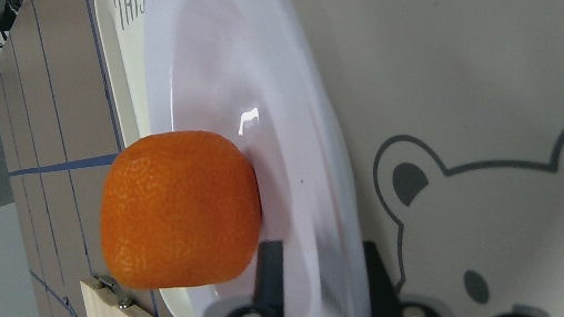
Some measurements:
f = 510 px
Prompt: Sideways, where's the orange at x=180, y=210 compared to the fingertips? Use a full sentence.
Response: The lateral offset of the orange at x=180, y=210 from the gripper fingertips is 4.9 cm to the left.

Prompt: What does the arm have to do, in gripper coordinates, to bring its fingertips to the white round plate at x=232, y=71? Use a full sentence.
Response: In the gripper frame, the offset from the fingertips to the white round plate at x=232, y=71 is 3.3 cm to the left, 5.9 cm up and 8.2 cm forward.

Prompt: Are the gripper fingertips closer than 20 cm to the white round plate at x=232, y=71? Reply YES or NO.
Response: YES

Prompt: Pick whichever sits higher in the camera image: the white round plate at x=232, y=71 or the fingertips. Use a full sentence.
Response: The white round plate at x=232, y=71 is higher in the camera image.

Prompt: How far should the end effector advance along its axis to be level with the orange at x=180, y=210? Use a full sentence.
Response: Only counting the approach direction, the orange at x=180, y=210 is forward of the fingertip plane by 3.7 cm.

